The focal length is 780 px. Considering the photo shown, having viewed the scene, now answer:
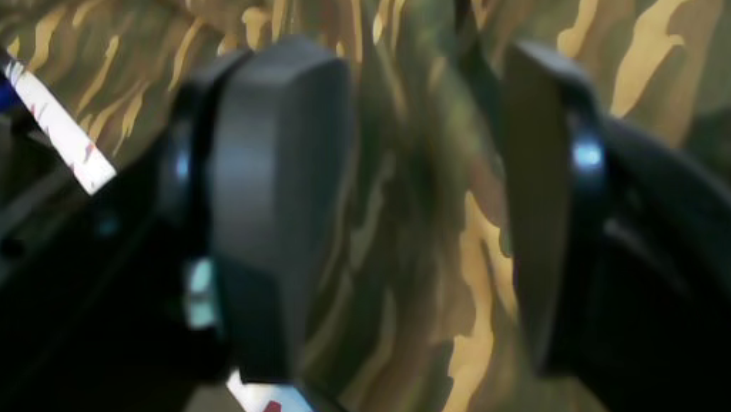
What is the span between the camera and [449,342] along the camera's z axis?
0.785ft

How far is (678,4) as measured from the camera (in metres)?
0.207

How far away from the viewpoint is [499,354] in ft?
0.746

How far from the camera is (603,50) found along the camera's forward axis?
22.2 centimetres

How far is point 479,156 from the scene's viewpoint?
238 mm

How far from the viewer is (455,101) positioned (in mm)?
246

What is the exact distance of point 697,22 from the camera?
0.666 ft
